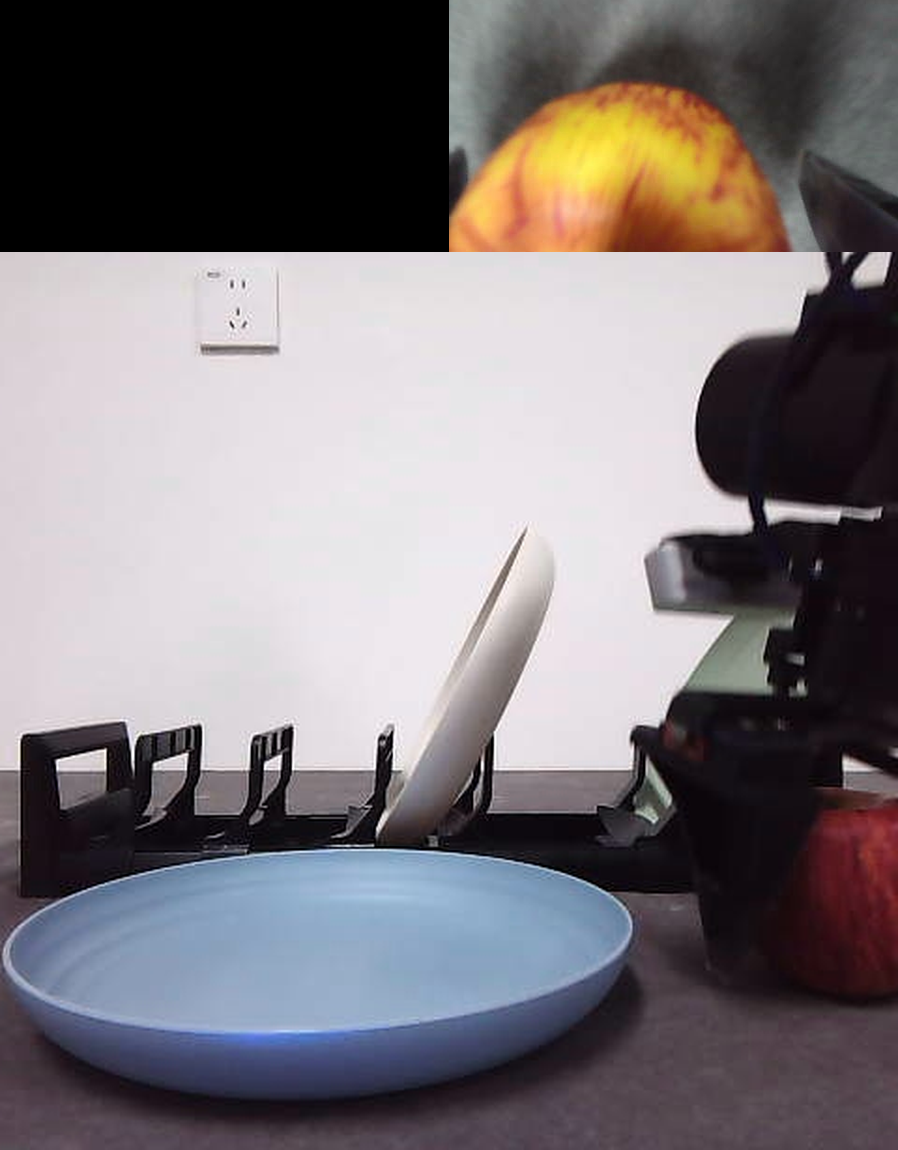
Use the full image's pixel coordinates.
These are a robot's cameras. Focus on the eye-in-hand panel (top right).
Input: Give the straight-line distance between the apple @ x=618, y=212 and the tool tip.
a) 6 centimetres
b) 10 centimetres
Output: a)
